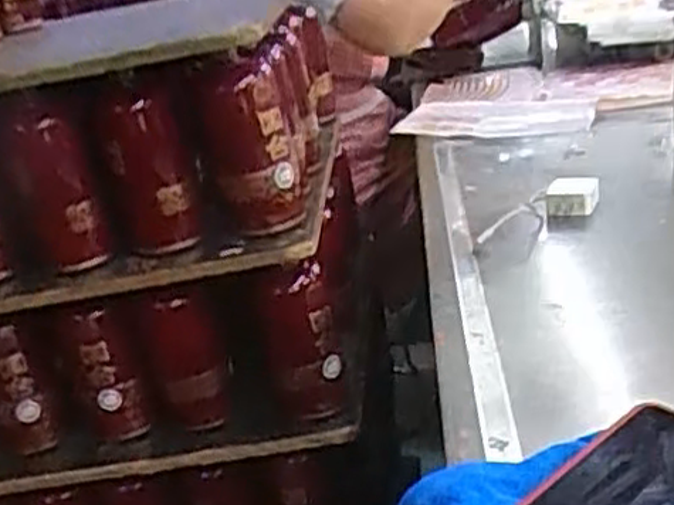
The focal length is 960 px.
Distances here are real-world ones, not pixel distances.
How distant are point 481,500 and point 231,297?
0.539 metres

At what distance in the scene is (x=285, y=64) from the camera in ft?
3.482

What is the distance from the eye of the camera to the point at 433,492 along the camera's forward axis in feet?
1.631

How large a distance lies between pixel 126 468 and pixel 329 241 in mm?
335

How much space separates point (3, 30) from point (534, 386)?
0.778m

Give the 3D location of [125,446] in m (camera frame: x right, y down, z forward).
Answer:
(-0.230, 0.212, 1.057)

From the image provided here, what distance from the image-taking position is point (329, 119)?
137.3 cm

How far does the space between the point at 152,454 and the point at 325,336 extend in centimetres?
24.1

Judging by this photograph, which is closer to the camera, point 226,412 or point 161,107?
point 161,107

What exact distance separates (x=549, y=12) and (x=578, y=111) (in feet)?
3.086

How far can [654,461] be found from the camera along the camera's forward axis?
490 mm

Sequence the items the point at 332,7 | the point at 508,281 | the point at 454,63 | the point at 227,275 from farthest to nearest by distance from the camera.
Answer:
the point at 454,63 → the point at 332,7 → the point at 227,275 → the point at 508,281

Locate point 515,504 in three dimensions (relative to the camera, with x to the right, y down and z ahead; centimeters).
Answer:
(8.9, 12.6, 47.2)

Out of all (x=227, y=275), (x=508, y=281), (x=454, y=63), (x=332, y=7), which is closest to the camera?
(x=508, y=281)

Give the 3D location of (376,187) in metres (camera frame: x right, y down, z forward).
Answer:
(0.073, -0.118, 1.773)

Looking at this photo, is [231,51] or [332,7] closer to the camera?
[231,51]

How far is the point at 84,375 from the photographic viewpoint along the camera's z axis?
40.57 inches

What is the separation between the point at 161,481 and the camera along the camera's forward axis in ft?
3.532

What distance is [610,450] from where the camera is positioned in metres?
0.505

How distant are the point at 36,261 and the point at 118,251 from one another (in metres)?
0.080

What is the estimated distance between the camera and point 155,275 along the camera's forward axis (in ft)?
3.094

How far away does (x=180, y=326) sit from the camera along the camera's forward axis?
1.015 m

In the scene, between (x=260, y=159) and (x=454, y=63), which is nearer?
(x=260, y=159)
